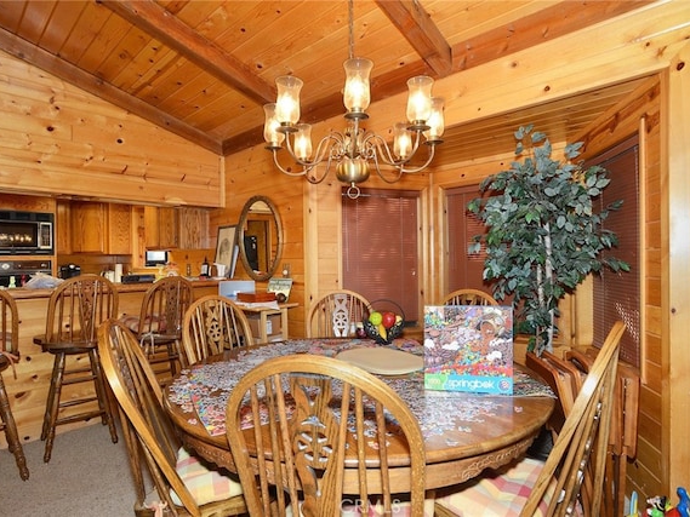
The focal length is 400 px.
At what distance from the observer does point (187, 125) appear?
418 cm

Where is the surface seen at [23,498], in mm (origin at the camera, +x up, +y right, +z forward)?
(-1314, -1759, 2149)

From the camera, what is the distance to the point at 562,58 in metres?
2.15

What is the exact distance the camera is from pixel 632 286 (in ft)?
7.59

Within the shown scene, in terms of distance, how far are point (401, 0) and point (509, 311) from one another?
5.81 ft

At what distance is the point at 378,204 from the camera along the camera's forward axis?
3.90m

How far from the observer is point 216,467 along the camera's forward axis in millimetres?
1448

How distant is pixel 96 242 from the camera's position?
17.7ft

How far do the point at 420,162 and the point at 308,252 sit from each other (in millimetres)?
1330

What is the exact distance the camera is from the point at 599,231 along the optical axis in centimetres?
266

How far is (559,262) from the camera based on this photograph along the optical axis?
8.76 ft

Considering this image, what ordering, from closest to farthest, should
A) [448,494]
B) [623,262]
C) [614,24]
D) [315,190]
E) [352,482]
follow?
[352,482]
[448,494]
[614,24]
[623,262]
[315,190]

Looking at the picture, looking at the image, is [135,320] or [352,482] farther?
[135,320]

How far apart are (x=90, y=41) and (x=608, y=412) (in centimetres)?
399

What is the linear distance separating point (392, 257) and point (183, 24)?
2.55 metres

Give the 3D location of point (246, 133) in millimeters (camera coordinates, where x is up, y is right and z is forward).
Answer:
(1265, -999, 4056)

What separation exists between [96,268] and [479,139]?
5319 millimetres

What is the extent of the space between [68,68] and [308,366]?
4.01m

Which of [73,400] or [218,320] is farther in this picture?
[73,400]

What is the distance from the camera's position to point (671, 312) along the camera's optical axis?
5.82 feet

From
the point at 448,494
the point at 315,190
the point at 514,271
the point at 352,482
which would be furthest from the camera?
the point at 315,190

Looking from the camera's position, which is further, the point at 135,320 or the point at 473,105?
the point at 135,320

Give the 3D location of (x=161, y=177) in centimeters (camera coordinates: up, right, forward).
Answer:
(83, -187, 406)
